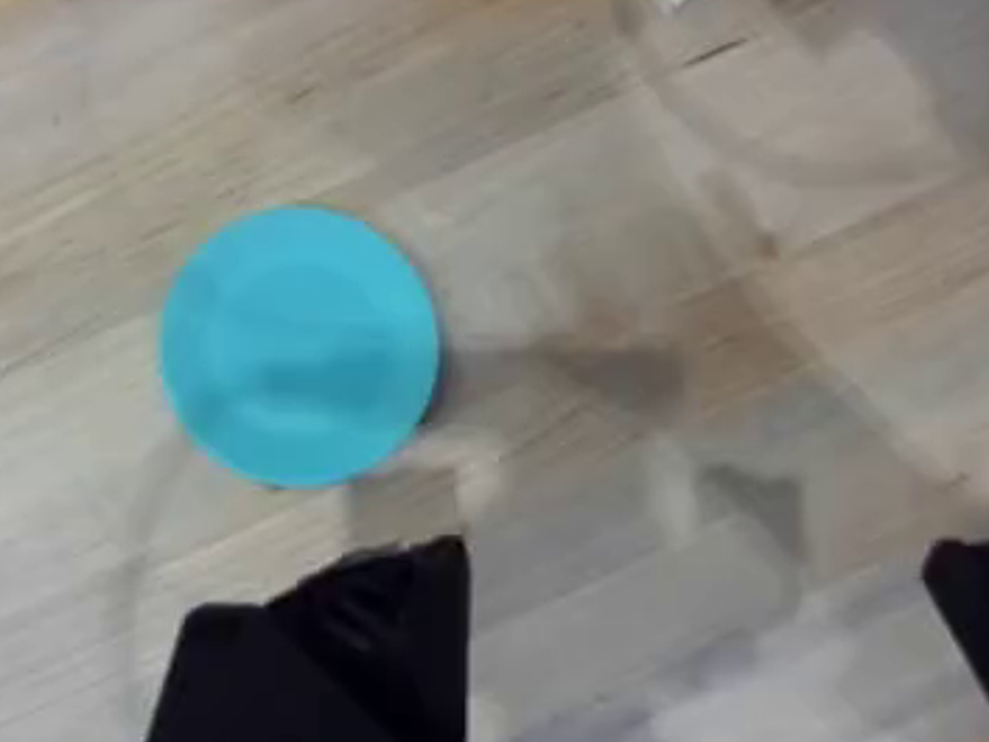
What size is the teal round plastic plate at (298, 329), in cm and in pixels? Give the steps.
Physical span ≈ 11.4 cm
Edge pixels: (299, 208), (299, 485)
Apparent span = 485 - 208 = 277 px
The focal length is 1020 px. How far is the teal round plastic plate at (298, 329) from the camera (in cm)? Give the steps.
Distance from the camera = focal length * physical span / apparent span = 1020 * 11.4 / 277 = 42.0 cm
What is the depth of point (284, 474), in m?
0.422
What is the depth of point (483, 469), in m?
0.432
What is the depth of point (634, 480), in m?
0.434
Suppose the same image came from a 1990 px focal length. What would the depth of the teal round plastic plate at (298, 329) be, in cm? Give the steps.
Distance from the camera = focal length * physical span / apparent span = 1990 * 11.4 / 277 = 81.9 cm
